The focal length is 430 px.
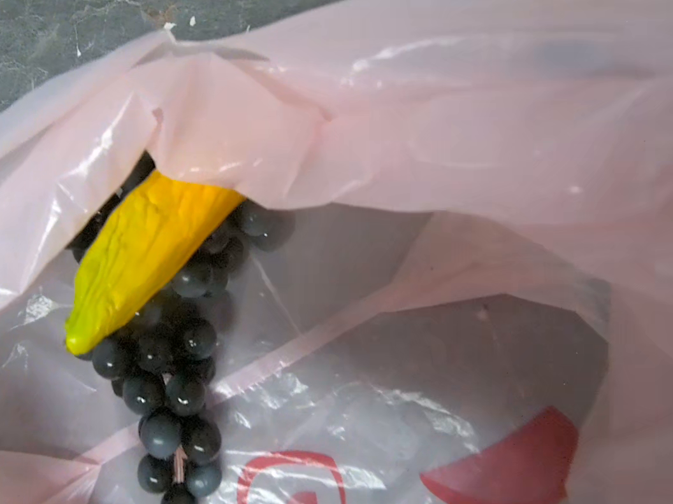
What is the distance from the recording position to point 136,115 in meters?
0.103

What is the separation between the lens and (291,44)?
0.124 meters

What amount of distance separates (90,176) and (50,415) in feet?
0.526

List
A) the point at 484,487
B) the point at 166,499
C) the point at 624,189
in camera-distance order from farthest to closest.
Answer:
the point at 484,487 > the point at 166,499 > the point at 624,189

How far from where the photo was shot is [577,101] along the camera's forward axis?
0.107 m

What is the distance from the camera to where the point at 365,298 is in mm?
218

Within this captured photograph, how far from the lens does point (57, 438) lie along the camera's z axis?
0.621ft

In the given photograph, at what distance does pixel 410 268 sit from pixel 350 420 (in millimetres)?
73

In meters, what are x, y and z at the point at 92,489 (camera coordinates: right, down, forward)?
(-0.121, 0.114, 0.185)

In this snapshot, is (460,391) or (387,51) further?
(460,391)

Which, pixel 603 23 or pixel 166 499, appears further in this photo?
pixel 166 499

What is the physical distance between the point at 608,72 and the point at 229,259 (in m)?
0.141

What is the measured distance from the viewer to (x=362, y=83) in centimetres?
12.1

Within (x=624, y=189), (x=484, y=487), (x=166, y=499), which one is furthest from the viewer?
(x=484, y=487)

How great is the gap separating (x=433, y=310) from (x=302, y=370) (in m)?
0.065

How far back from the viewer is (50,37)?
0.787 feet

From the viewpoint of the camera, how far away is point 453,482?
0.203 meters

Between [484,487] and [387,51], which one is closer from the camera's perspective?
[387,51]

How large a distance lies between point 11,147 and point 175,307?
0.102 metres

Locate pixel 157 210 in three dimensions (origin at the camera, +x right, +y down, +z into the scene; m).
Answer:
(-0.053, -0.012, 0.120)

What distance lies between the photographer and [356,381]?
20.9 cm

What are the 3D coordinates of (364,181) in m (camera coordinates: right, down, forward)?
(0.006, -0.017, 0.121)

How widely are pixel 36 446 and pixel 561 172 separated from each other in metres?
0.243
